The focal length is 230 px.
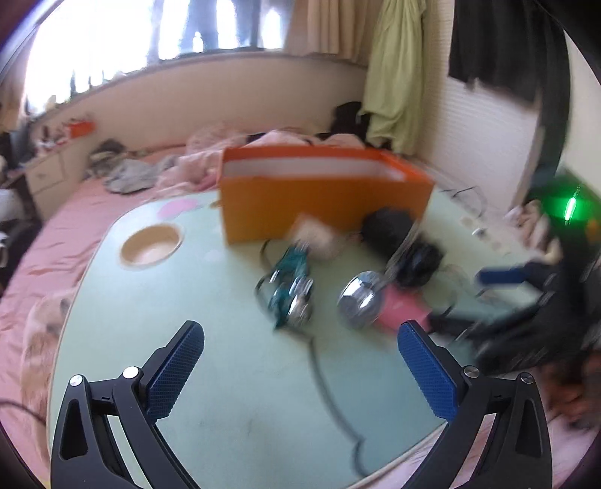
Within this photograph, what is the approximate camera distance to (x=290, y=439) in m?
0.09

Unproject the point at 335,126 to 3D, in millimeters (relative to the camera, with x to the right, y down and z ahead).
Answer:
(209, -725, 1169)

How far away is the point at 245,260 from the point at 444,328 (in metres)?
0.16

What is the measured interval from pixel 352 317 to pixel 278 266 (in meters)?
0.06

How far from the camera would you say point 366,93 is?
0.90m

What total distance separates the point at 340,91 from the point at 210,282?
4.719ft

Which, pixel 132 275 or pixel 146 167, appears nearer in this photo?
pixel 132 275

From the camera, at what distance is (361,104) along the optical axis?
45.20 inches

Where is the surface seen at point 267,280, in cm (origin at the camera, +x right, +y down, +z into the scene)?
(-2.4, 2.1, 17.5)

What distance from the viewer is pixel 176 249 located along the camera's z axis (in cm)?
19.6

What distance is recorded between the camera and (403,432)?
0.286 ft

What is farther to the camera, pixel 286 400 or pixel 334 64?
pixel 334 64

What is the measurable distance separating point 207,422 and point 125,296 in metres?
0.12

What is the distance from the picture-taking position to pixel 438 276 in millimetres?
189

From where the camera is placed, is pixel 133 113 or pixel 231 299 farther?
pixel 133 113

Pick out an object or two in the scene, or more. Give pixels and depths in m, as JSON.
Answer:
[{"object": "car", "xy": [289, 286], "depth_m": 0.141}]

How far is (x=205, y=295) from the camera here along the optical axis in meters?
0.16

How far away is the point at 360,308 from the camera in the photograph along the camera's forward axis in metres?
0.13
